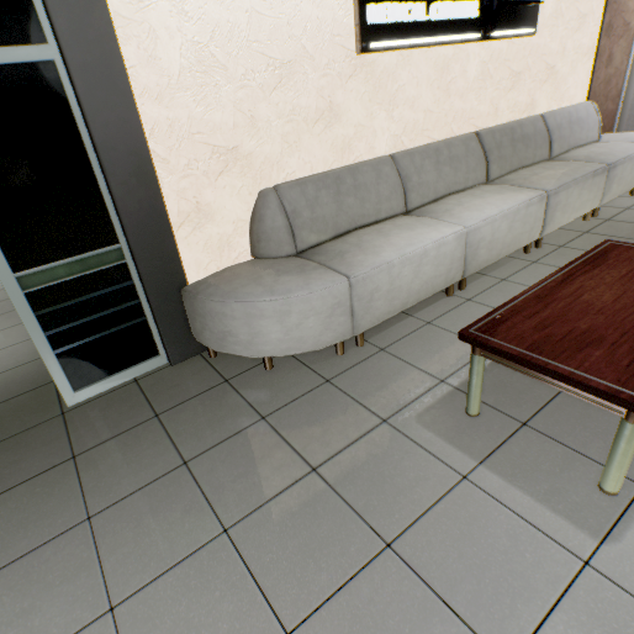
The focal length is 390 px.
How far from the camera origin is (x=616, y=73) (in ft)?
18.8

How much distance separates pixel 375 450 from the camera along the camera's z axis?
81.0 inches

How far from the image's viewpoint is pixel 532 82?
15.1 feet

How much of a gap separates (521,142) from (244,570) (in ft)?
15.6

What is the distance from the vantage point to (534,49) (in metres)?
4.43

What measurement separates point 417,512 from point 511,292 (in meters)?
2.26

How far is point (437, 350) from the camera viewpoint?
2765 millimetres

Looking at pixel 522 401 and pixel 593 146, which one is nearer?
pixel 522 401

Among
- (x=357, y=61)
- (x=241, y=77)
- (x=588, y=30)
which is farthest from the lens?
(x=588, y=30)

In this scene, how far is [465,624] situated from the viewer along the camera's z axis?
4.51 feet

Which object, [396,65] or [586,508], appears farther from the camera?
[396,65]

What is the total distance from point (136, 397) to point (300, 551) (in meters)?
1.60

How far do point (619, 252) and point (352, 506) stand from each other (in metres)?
2.27

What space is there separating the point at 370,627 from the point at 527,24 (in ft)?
17.2

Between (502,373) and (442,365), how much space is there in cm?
35

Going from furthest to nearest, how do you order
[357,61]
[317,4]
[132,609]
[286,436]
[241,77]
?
[357,61] → [317,4] → [241,77] → [286,436] → [132,609]

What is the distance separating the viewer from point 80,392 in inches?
104

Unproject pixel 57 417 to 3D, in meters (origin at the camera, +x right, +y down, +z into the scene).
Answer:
(-1.74, 0.67, 2.54)

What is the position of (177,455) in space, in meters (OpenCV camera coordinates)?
(-0.78, 0.77, 2.15)

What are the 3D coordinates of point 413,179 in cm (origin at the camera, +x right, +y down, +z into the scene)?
(84, -121, 355)

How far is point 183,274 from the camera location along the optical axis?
2753 mm

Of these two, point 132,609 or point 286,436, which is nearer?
point 132,609

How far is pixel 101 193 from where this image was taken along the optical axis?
7.76 feet
